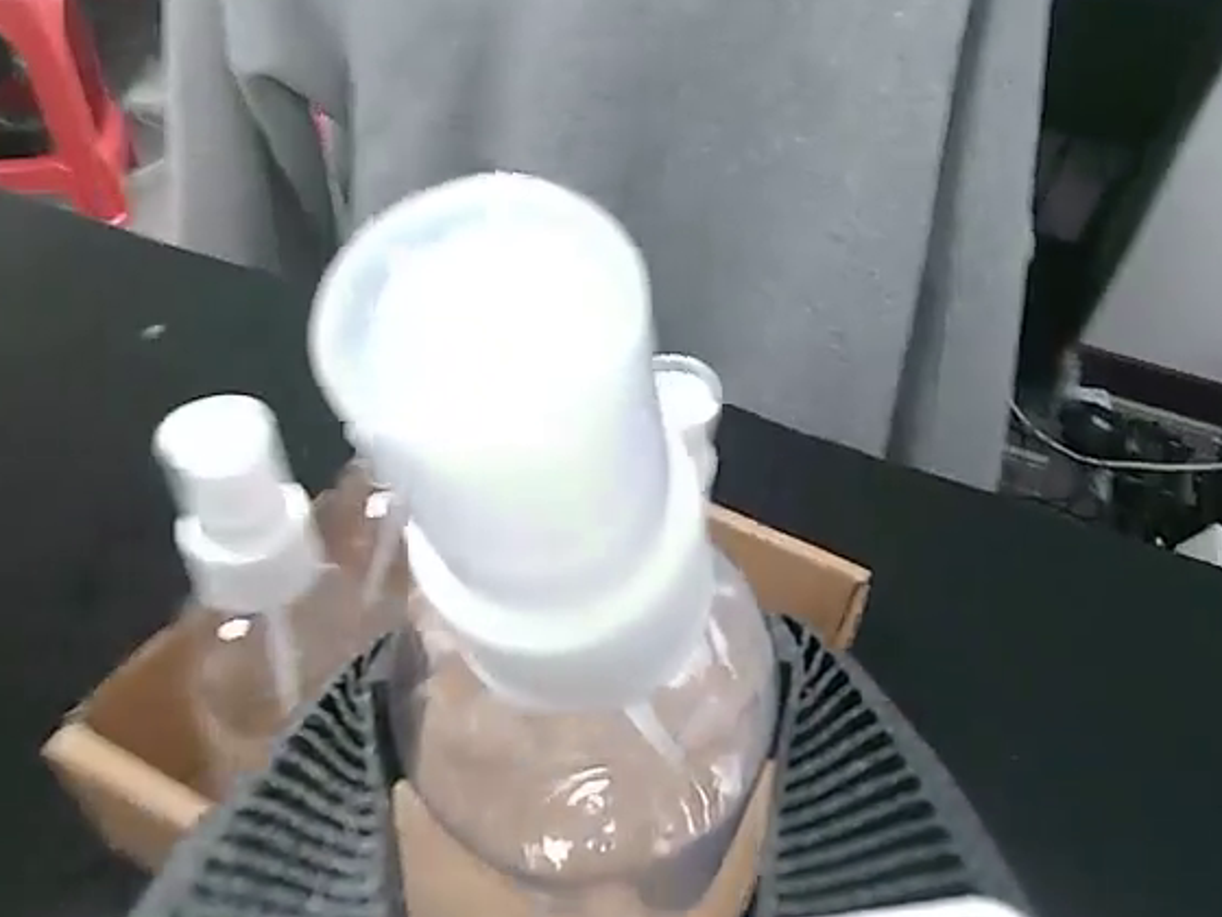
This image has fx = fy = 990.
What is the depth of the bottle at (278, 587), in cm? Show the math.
True size ≈ 3.2 cm
Opposite edges: (194, 600), (346, 578)
Apparent size = √((346 - 194)² + (600 - 578)²) = 154 px
Depth = focal length × true size / apparent size = 990 × 3.2 / 154 = 20.6 cm
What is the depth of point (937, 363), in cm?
58.1
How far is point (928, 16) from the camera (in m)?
0.503
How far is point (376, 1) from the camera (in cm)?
55.1
